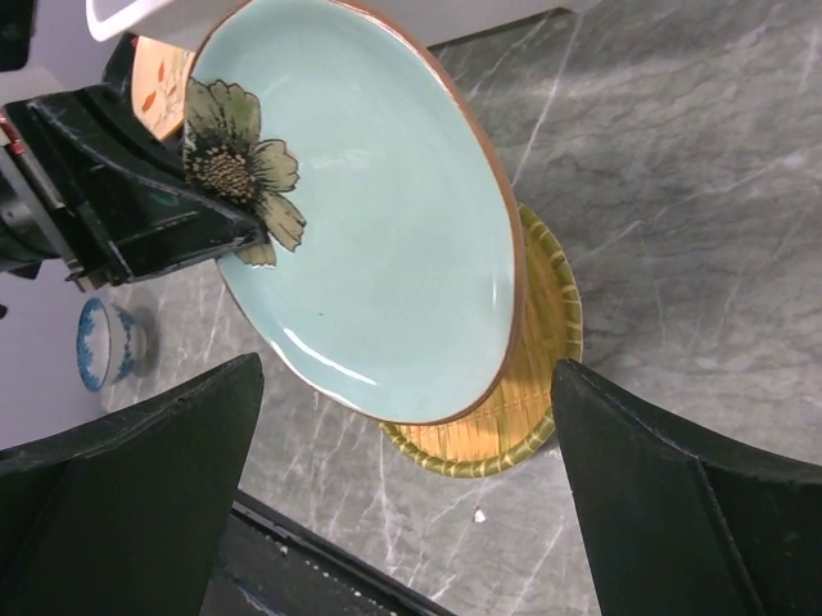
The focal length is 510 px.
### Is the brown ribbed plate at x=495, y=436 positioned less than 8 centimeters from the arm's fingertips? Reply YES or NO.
NO

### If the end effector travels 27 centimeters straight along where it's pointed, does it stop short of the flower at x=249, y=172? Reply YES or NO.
NO

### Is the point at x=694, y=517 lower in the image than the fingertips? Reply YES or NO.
YES.

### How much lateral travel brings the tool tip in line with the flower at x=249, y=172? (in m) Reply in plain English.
The arm's lateral step to align the jaws with the flower at x=249, y=172 is 0.083 meters to the left.

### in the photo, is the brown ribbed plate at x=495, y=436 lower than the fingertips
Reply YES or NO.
YES.

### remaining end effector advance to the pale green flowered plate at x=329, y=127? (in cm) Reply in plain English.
Along the tool axis, the pale green flowered plate at x=329, y=127 sits beyond the tool tip by 11.0 centimeters.

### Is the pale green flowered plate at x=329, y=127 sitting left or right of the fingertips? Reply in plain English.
To reach the pale green flowered plate at x=329, y=127, the hand has to go left.

